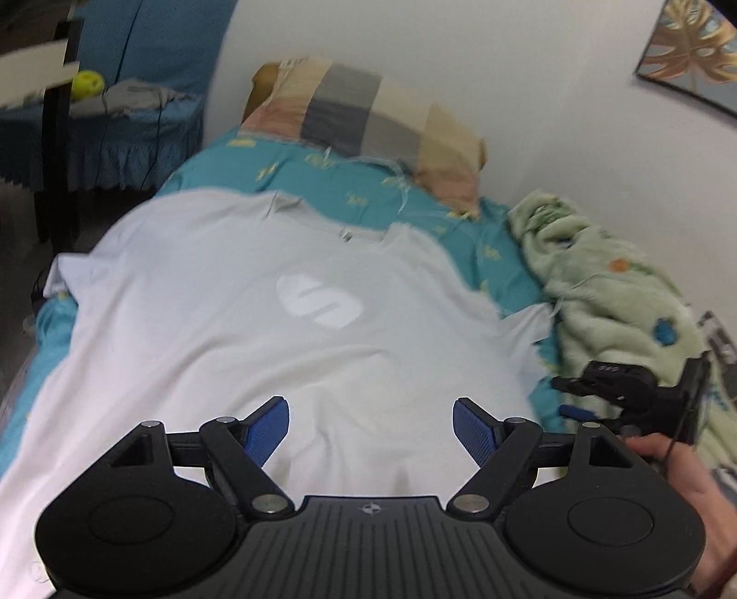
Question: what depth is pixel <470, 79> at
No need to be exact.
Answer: 0.99 m

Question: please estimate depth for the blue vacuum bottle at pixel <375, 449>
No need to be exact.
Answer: I can't answer that: there isn't a blue vacuum bottle in the photo.

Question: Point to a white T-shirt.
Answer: <258, 332>

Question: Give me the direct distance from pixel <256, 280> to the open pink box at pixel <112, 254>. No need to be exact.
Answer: I can't tell, because I don't see any open pink box.

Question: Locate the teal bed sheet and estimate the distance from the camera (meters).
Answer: <294, 169>, 0.65 m

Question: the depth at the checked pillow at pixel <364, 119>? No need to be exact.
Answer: 0.84 m

